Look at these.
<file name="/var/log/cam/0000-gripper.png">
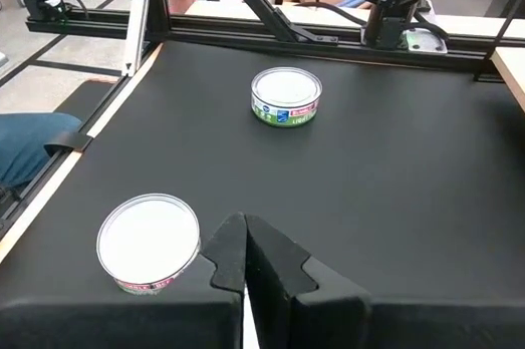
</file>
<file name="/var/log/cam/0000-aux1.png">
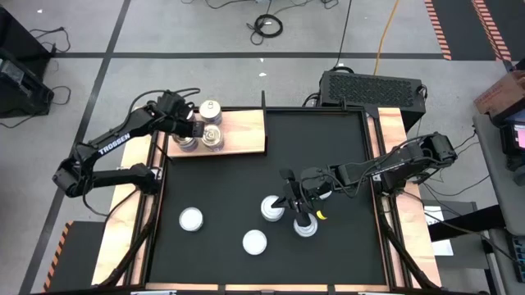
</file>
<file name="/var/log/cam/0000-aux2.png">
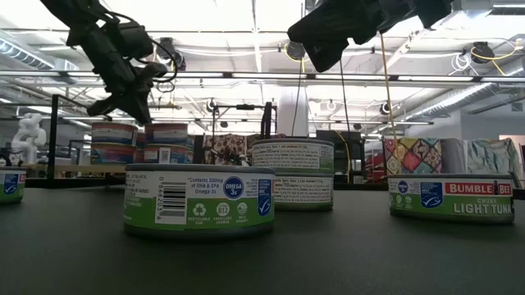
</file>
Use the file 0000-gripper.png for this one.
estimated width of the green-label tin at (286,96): 8.1 cm
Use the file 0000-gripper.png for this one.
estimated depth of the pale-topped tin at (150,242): 26.9 cm
